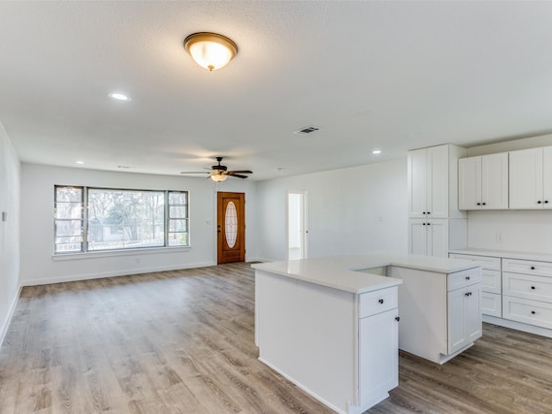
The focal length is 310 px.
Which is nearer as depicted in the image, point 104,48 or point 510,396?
point 104,48

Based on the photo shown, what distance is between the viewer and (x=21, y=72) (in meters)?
2.20

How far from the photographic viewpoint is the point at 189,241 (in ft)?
26.8

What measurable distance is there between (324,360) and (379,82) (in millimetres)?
2146

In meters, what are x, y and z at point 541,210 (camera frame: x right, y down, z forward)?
(3.43, 0.05, 4.04)

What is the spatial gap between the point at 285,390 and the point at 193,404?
71 centimetres

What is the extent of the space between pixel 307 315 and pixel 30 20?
2535 millimetres

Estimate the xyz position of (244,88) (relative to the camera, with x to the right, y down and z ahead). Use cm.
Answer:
(-25, -95, 250)

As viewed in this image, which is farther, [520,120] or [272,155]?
[272,155]

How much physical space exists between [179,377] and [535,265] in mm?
4029

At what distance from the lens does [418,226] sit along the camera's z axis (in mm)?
4807

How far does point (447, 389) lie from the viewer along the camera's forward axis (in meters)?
2.48

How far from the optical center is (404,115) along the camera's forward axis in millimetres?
3214

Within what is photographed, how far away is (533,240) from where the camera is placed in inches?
162

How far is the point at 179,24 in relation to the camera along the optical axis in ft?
5.43

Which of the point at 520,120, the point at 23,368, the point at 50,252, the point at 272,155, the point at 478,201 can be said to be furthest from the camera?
the point at 50,252

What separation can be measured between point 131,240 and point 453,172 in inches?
270

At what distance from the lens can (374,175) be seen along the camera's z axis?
245 inches

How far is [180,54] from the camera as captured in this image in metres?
1.97

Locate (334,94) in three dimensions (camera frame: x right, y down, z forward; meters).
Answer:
(0.49, -0.95, 2.63)

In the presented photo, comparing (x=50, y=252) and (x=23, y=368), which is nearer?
(x=23, y=368)

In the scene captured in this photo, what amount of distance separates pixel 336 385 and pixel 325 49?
2268 millimetres

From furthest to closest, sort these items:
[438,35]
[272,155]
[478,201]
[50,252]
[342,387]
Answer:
1. [50,252]
2. [272,155]
3. [478,201]
4. [342,387]
5. [438,35]
